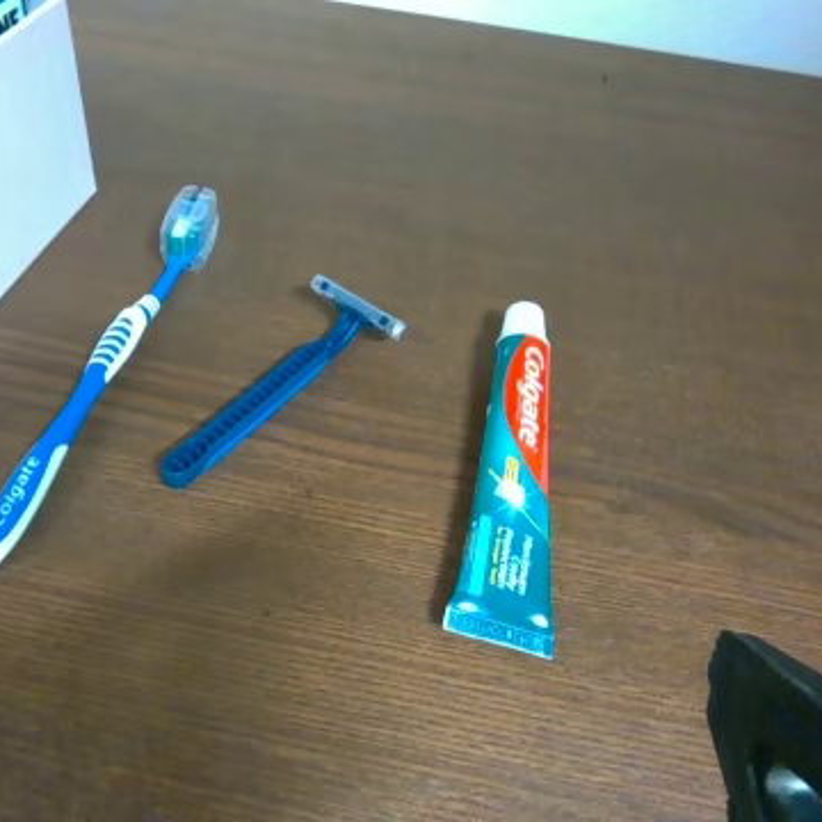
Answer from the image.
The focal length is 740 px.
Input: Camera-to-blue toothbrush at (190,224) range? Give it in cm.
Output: The blue toothbrush at (190,224) appears at a camera distance of 32.7cm.
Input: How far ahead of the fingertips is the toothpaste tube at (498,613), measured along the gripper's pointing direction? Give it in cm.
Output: Moving straight along its axis, the tool tip reaches the level of the toothpaste tube at (498,613) after 11.1cm.
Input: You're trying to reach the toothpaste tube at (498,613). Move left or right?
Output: Relative to my fingers, the toothpaste tube at (498,613) is on my right.
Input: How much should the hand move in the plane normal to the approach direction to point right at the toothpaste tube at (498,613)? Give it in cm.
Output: To center the toothpaste tube at (498,613) on the tool axis, the gripper moves 5.6cm right and 8.2cm down.
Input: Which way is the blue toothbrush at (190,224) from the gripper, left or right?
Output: Relative to the gripper, the blue toothbrush at (190,224) is on the left.
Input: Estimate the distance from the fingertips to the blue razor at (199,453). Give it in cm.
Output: Straight-line range from the fingertips to the blue razor at (199,453): 17.8cm.
